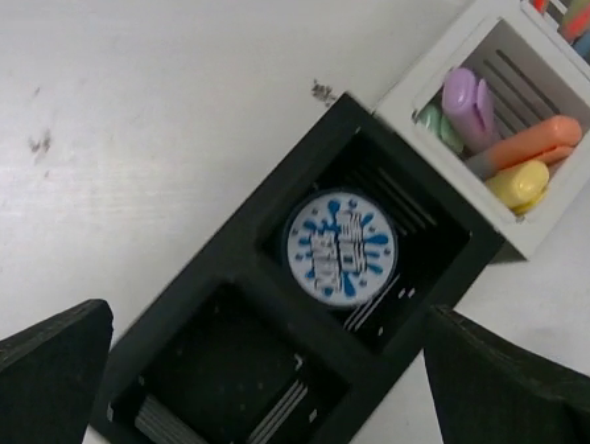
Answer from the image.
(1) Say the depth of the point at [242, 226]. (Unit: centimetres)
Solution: I'd estimate 22.8 centimetres.
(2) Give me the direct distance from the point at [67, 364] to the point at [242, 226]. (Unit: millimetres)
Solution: Somewhere around 117 millimetres.
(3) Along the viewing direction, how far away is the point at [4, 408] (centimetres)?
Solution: Roughly 9.2 centimetres.
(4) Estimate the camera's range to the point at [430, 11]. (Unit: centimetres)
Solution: I'd say 41.1 centimetres.
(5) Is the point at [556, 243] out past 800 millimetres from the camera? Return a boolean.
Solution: False
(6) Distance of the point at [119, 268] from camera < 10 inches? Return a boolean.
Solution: False
